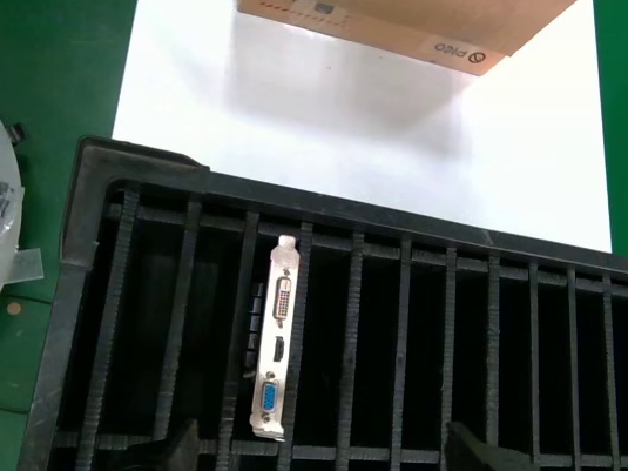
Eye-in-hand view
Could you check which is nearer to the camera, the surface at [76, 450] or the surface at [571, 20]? surface at [76, 450]
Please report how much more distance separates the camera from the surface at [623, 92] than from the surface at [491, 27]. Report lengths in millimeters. 432
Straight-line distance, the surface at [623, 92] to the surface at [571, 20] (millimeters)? 365
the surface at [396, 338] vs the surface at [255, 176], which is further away surface at [255, 176]
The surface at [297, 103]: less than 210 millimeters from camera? no
